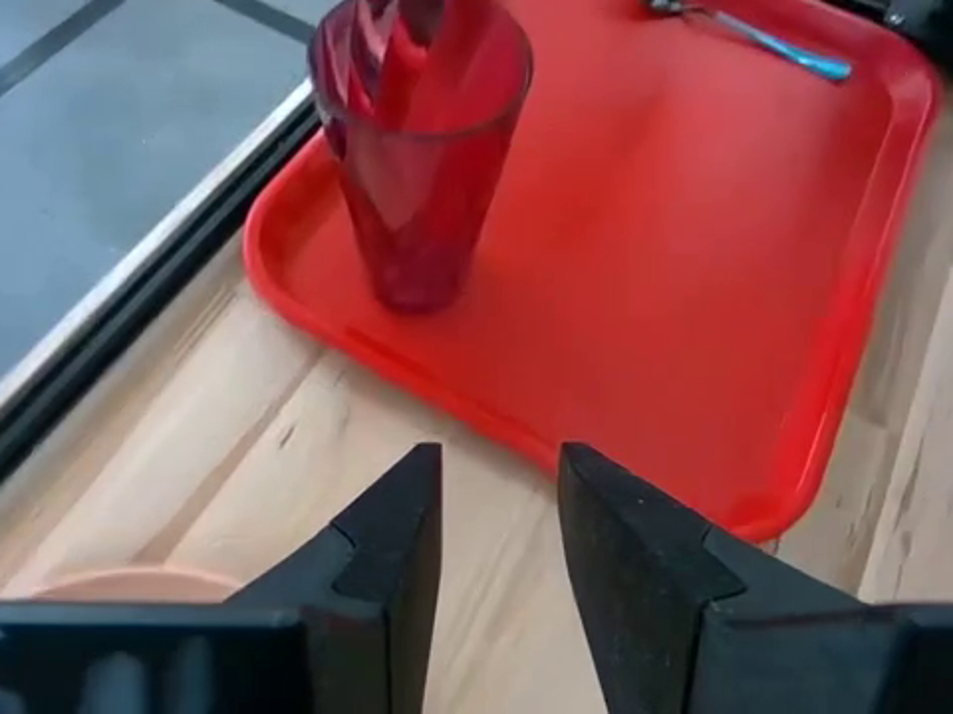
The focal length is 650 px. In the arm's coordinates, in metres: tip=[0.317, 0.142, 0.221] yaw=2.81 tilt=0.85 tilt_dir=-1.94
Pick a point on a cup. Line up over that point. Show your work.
Cup: at (419, 141)
Spot straight below the gripper: (452, 627)
Offset right in the image ≈ -0.019 m
Offset up in the image ≈ 0.155 m
Image right, in the arm's axes = (cos(yaw), sin(yaw)) = (cos(2.81), sin(2.81)) = (-0.946, 0.326)
Image up, in the arm's axes = (-sin(yaw), cos(yaw)) = (-0.326, -0.946)
Move = offset right × image right + offset up × image up = -0.019 × (-0.946, 0.326) + 0.155 × (-0.326, -0.946) = (-0.033, -0.153) m
Goal = tip + move = (0.317, 0.142) + (-0.033, -0.153) = (0.284, -0.011) m
Distance to move = √((-0.033)² + (-0.153)²) = 0.157 m
Lined up before the move (within 0.02 m)? 0.157 ≥ 0.02, so no
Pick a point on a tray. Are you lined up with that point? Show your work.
Tray: at (654, 328)
Spot straight below the gripper: (452, 627)
Offset right in the image ≈ 0.123 m
Offset up in the image ≈ 0.170 m
Image right, in the arm's axes = (cos(yaw), sin(yaw)) = (cos(2.81), sin(2.81)) = (-0.946, 0.326)
Image up, in the arm's axes = (-sin(yaw), cos(yaw)) = (-0.326, -0.946)
Move = offset right × image right + offset up × image up = 0.123 × (-0.946, 0.326) + 0.170 × (-0.326, -0.946) = (-0.172, -0.121) m
Goal = tip + move = (0.317, 0.142) + (-0.172, -0.121) = (0.145, 0.021) m
Distance to move = √((-0.172)² + (-0.121)²) = 0.210 m
Lined up (within 0.02 m)? 0.210 ≥ 0.02, so no
